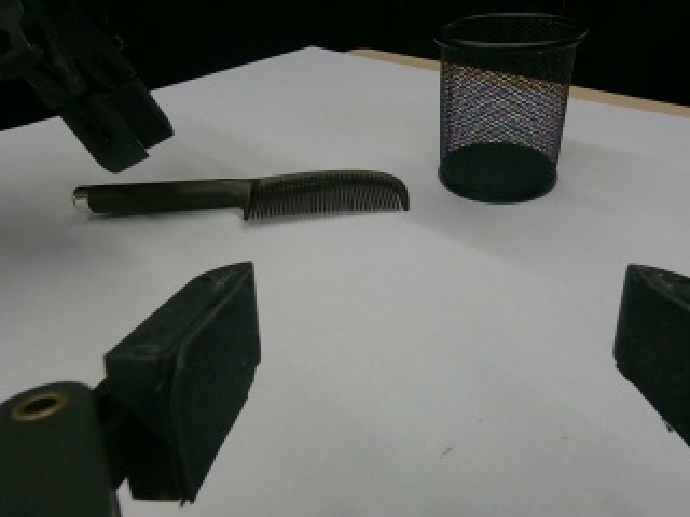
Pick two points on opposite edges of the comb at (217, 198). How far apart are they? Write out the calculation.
True span ≈ 21.5 cm
Edges: (78, 207), (406, 188)
Apparent span = √((406 - 78)² + (207 - 188)²) = 329 px
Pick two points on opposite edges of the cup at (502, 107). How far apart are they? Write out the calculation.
True span ≈ 7.5 cm
Edges: (440, 107), (566, 107)
Apparent span = 566 - 440 = 126 px
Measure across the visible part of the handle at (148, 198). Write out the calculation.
True span ≈ 11.2 cm
Edges: (74, 201), (248, 194)
Apparent span = √((248 - 74)² + (201 - 194)²) = 174 px
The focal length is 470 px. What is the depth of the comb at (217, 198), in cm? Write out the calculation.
Depth = focal length × true span / apparent span = 470 × 21.5 / 329 = 30.7 cm
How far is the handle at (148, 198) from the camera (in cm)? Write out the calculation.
Depth = focal length × true span / apparent span = 470 × 11.2 / 174 = 30.3 cm
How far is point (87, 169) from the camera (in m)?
0.377
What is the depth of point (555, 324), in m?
0.219
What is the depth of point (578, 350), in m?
0.206
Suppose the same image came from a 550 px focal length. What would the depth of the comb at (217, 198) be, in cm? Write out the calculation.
Depth = focal length × true span / apparent span = 550 × 21.5 / 329 = 35.9 cm
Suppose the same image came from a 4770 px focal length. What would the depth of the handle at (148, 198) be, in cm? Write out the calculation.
Depth = focal length × true span / apparent span = 4770 × 11.2 / 174 = 307.0 cm
